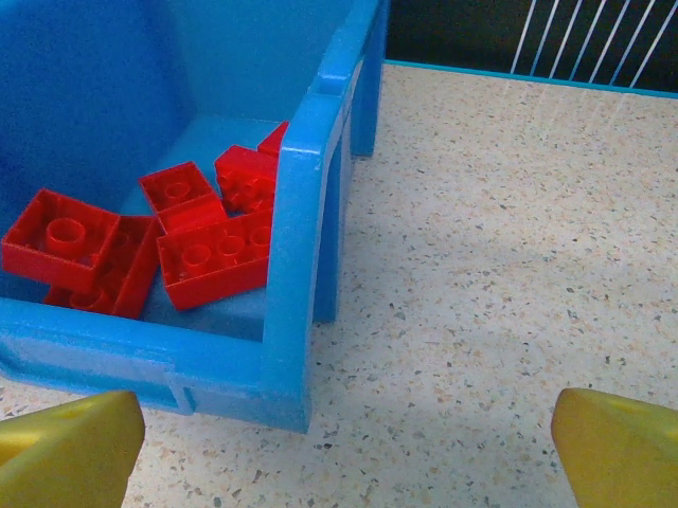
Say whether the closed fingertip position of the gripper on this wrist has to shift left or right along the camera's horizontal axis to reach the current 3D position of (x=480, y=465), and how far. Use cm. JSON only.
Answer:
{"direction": "right", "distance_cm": 5.1}

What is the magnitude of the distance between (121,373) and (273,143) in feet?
0.470

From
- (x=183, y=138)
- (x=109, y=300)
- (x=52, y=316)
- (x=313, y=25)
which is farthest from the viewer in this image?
(x=183, y=138)

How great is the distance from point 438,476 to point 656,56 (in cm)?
42.2

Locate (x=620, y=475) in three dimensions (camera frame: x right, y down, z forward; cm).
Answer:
(5.0, 3.9, 7.3)

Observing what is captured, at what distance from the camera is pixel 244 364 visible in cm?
12.0

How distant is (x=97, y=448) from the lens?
0.078m

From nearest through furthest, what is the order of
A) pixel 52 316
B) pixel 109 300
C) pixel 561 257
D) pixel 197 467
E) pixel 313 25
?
pixel 52 316 → pixel 197 467 → pixel 109 300 → pixel 561 257 → pixel 313 25

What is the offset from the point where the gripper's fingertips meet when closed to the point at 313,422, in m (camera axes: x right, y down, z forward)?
(-0.012, 0.031, 0.072)

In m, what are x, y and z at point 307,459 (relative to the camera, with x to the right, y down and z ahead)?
(-0.012, 0.076, 0.155)

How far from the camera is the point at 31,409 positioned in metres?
0.166

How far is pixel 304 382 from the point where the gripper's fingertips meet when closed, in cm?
2.7

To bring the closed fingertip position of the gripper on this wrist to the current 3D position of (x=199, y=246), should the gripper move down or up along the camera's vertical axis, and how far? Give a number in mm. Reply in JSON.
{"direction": "up", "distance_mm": 40}

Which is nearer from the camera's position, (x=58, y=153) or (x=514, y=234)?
(x=58, y=153)

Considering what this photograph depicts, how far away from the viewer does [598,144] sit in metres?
0.303

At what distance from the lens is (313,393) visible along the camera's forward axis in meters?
0.173

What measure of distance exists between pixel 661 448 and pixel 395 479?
0.346 feet

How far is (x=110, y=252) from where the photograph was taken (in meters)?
0.182

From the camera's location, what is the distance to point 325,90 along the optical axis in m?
0.115

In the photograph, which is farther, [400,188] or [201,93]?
[201,93]

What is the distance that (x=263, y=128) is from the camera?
295 millimetres

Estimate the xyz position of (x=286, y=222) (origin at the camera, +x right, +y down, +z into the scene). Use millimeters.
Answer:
(-13, -9, 101)

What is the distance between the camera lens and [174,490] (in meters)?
0.147

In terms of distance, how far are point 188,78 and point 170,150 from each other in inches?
2.05

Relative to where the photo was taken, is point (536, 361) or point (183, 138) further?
point (183, 138)

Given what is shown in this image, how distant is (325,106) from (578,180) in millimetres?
231

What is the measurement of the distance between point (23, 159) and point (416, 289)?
0.611 feet
